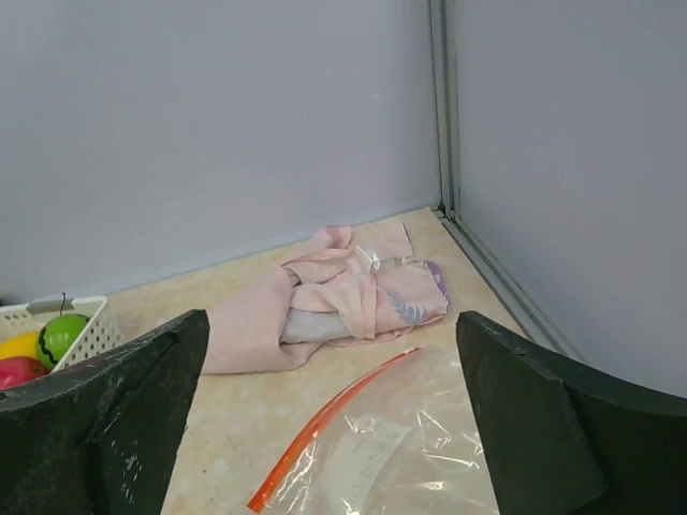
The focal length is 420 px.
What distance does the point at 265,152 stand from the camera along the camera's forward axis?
0.707 meters

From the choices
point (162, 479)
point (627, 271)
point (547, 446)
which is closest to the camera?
point (547, 446)

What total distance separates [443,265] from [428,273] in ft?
0.203

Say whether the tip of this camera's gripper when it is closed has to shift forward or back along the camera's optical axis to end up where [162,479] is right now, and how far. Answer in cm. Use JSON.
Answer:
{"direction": "back", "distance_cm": 3.9}

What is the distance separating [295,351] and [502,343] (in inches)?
17.81

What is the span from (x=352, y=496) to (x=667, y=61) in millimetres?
441

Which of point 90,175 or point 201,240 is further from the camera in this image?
point 201,240

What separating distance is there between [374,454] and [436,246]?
1.180 ft

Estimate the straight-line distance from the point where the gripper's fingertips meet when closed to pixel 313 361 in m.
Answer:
0.414

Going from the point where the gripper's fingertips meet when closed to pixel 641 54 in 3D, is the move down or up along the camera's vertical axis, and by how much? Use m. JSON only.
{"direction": "up", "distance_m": 0.175}

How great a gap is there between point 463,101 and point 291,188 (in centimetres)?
31.9

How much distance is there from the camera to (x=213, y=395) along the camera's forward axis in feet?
1.753

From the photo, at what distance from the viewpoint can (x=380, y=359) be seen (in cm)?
52.9

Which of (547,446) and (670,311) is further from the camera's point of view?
(670,311)

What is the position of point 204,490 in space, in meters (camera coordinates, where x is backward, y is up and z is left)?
(-0.436, -0.241, 0.145)

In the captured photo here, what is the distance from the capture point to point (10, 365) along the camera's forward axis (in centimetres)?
54.1

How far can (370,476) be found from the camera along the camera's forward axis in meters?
0.415

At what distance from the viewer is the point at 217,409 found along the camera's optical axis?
0.515 m

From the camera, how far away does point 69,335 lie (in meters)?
0.569

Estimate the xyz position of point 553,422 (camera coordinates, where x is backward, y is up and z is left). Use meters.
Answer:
(-0.085, -0.033, -0.043)

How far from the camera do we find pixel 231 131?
2.220ft

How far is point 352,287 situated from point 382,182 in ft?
0.983

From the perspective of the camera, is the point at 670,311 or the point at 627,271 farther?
the point at 627,271

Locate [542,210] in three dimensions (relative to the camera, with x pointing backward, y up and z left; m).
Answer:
(-0.499, 0.060, -0.238)

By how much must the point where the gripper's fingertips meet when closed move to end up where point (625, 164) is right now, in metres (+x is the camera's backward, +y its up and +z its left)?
(-0.205, 0.102, -0.243)

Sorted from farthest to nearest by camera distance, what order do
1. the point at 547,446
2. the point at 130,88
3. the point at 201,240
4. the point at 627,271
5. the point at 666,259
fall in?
1. the point at 201,240
2. the point at 130,88
3. the point at 627,271
4. the point at 666,259
5. the point at 547,446

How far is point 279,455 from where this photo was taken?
0.452 meters
